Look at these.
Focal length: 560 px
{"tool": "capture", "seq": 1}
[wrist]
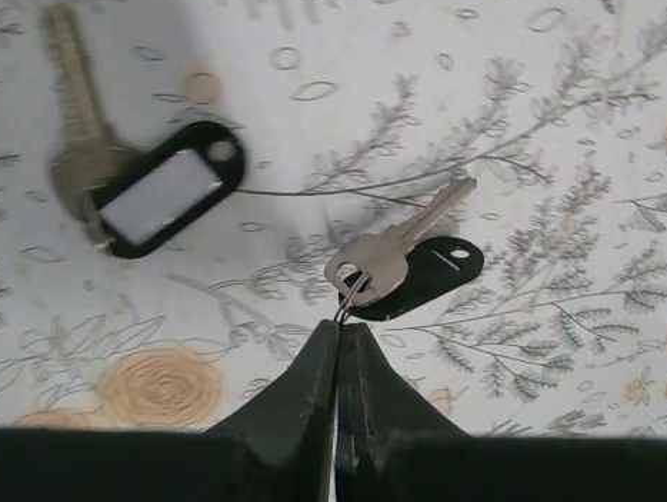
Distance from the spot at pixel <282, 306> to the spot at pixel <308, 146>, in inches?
2.1
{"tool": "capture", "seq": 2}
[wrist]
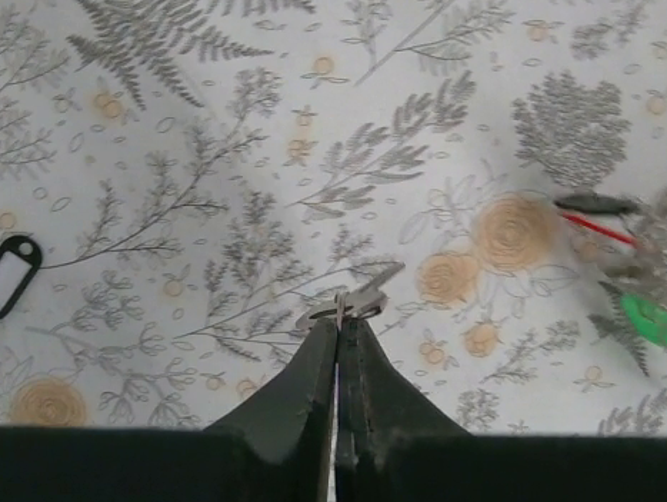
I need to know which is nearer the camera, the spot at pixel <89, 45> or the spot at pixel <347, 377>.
spot at pixel <347, 377>
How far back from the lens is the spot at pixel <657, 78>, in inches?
10.8
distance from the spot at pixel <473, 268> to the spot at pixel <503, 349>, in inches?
1.9
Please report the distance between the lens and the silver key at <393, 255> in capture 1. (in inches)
6.3
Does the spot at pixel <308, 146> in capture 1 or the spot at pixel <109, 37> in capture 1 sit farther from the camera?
spot at pixel <308, 146> in capture 1
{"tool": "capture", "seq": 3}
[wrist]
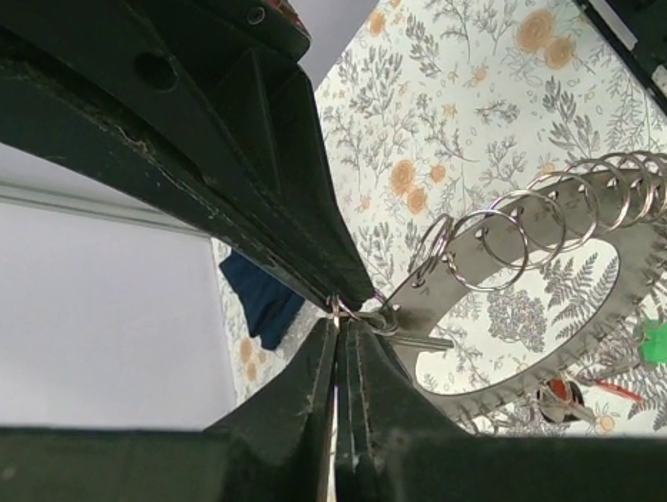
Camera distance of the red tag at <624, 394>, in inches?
15.3
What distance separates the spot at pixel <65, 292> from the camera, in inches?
33.6
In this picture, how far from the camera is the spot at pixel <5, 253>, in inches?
32.9
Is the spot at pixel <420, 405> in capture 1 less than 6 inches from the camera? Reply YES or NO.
YES
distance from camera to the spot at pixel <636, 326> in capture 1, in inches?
8.8
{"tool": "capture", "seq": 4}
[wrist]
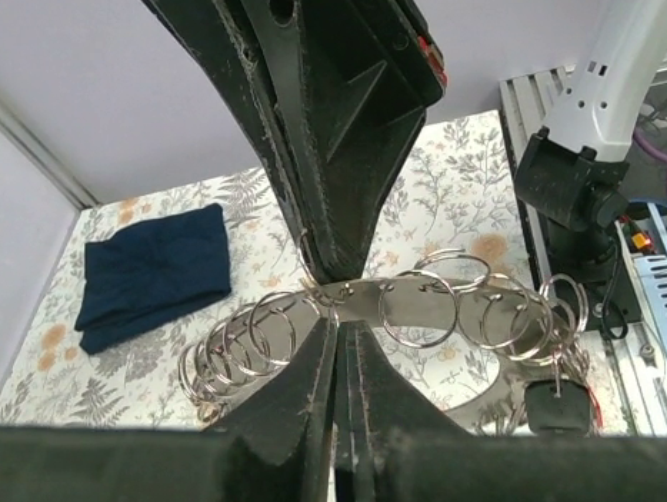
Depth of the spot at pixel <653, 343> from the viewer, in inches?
19.3
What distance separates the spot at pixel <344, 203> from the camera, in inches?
6.5
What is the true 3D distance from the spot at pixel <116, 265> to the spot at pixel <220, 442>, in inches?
31.7
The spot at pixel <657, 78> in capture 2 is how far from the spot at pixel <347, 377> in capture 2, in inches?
10.3
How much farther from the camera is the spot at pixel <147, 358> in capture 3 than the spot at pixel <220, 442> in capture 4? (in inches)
32.8
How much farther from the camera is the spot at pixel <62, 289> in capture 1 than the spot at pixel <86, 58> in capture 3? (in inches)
1.6
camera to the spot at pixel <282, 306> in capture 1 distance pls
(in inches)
7.1
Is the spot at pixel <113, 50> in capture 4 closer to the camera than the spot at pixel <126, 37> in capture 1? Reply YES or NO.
NO
